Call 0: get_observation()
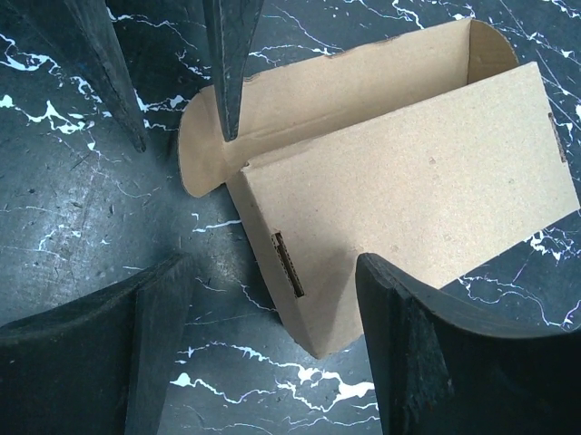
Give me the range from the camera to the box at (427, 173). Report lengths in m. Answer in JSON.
{"value_m": 0.173}

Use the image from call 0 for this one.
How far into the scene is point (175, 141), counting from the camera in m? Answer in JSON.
{"value_m": 0.190}

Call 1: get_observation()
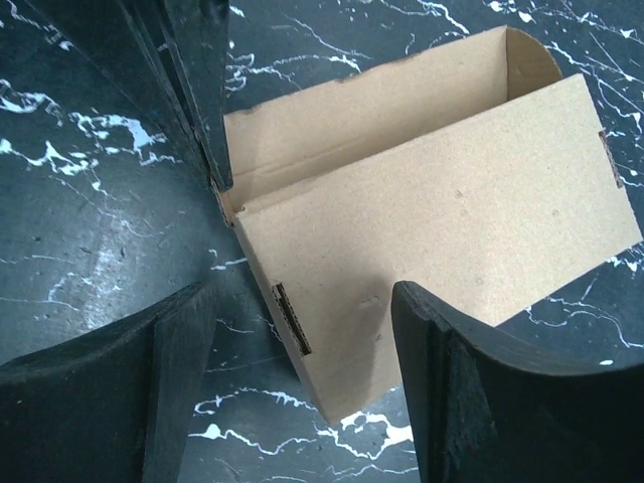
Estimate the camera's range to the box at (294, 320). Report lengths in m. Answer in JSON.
{"value_m": 0.149}

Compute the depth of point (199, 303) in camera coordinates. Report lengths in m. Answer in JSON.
{"value_m": 0.135}

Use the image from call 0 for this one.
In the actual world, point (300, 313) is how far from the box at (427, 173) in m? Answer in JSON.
{"value_m": 0.091}

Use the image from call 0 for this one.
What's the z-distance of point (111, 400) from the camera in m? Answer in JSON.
{"value_m": 0.084}

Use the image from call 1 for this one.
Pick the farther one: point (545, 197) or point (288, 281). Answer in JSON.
{"value": "point (545, 197)"}

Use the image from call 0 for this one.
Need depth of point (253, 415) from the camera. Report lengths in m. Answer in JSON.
{"value_m": 0.200}

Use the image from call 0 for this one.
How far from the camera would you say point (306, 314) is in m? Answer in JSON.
{"value_m": 0.153}

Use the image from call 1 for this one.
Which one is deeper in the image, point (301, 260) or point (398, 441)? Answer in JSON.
{"value": "point (398, 441)"}

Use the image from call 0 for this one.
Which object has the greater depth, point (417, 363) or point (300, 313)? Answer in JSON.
{"value": "point (300, 313)"}

